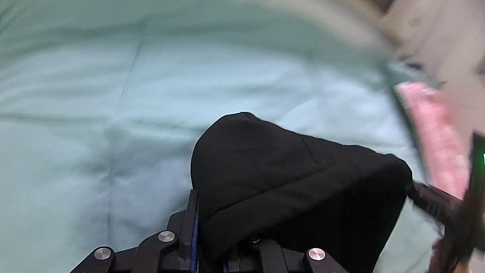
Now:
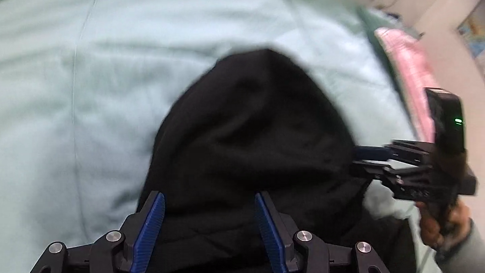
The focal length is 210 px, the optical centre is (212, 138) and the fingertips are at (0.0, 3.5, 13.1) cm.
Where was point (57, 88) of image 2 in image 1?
[98, 155]
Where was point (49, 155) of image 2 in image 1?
[89, 204]
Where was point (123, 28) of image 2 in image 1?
[154, 105]
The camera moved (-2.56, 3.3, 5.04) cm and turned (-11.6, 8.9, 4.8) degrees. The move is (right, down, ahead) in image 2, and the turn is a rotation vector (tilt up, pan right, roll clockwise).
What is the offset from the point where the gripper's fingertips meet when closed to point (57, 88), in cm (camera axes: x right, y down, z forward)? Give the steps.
In image 1: (98, 155)
Lens distortion: too large to triangulate
Depth ≈ 15.1 cm
Right of the camera ≈ -14.4 cm
Down from the camera ≈ -4.6 cm
From the fingertips = (right, down, depth) - fingertips = (-14.4, -4.6, 15.1) - (0.0, 3.5, 13.1) = (-14.4, -8.1, 2.0) cm
Between the fingers? no
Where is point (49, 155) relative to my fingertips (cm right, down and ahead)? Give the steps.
In image 1: (89, 204)
Lens distortion: too large to triangulate
Depth ≈ 13.1 cm
Right of the camera ≈ -13.2 cm
Down from the camera ≈ 1.4 cm
From the fingertips = (right, down, depth) - fingertips = (-13.2, 1.4, 13.1) - (0.0, 3.5, 13.1) = (-13.2, -2.1, 0.0) cm
Between the fingers? no
